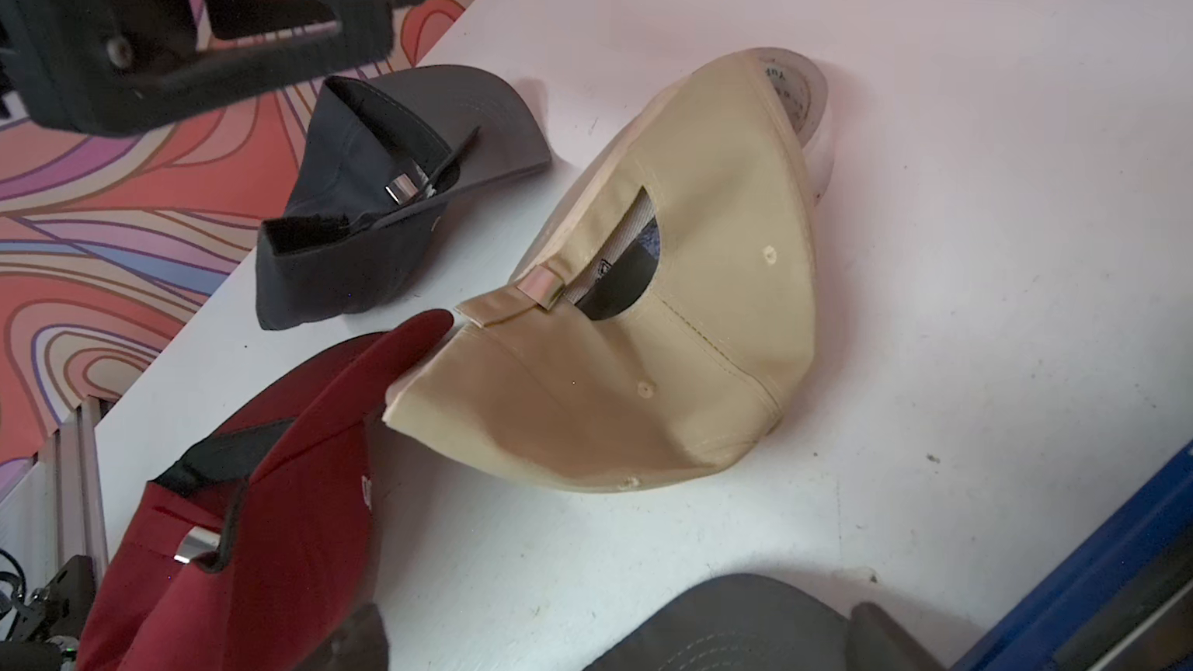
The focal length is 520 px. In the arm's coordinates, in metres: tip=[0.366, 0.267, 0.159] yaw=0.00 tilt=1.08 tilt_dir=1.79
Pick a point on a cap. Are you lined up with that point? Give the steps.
Cap: at (234, 574)
Spot straight below the gripper: (751, 667)
Offset right in the image ≈ -0.171 m
Offset up in the image ≈ 0.025 m
Image right, in the arm's axes = (cos(yaw), sin(yaw)) = (cos(0.00), sin(0.00)) = (1.000, 0.000)
Image up, in the arm's axes = (-sin(yaw), cos(yaw)) = (0.000, 1.000)
Move = offset right · image right + offset up · image up = -0.171 · (1.000, 0.000) + 0.025 · (0.000, 1.000) = (-0.171, 0.025) m
New position = tip + move = (0.366, 0.267) + (-0.171, 0.025) = (0.195, 0.292) m
Length of the move = √((-0.171)² + 0.025²) = 0.173 m
Lined up (within 0.02 m)? 0.173 ≥ 0.02, so no
